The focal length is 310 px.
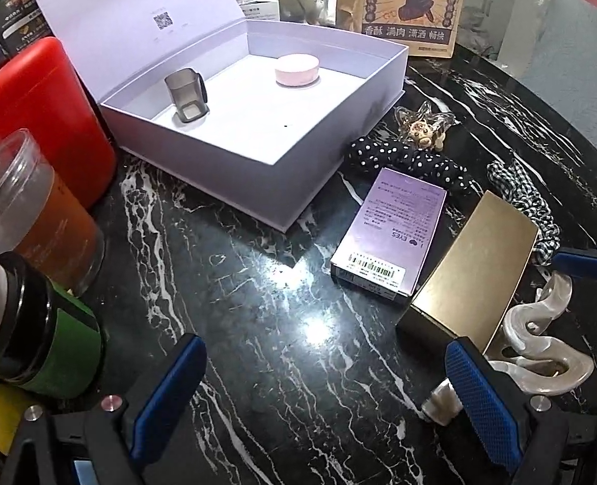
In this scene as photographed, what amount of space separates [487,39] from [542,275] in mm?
2155

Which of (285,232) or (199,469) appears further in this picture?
(285,232)

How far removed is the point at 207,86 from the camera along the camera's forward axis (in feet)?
1.07

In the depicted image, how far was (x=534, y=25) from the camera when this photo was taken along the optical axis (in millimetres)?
953

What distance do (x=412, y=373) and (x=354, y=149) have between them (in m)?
0.16

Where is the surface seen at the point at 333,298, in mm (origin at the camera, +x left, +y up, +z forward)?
(-21, -33, 182)

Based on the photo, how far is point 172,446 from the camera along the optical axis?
138 millimetres

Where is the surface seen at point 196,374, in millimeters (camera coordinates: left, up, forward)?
(38, -47, 102)

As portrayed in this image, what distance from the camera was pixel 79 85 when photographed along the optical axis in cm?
19.3

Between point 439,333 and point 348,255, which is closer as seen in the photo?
point 439,333

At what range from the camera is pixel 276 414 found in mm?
148

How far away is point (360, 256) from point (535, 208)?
0.14 meters

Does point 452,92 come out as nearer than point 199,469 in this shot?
No

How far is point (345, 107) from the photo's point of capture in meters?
0.20

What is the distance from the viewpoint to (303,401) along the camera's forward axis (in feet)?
0.50

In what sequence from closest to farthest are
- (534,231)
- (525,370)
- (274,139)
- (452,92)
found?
1. (525,370)
2. (534,231)
3. (274,139)
4. (452,92)

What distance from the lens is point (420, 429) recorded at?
135 millimetres

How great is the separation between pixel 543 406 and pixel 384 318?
4.62 inches

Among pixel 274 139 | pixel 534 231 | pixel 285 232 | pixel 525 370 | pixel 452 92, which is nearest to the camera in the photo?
pixel 525 370

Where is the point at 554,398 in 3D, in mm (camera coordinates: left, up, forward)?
(-159, -99, 128)

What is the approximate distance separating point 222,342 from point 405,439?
0.12 metres

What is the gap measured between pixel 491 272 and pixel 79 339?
236 millimetres

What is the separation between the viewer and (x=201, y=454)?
0.446 ft
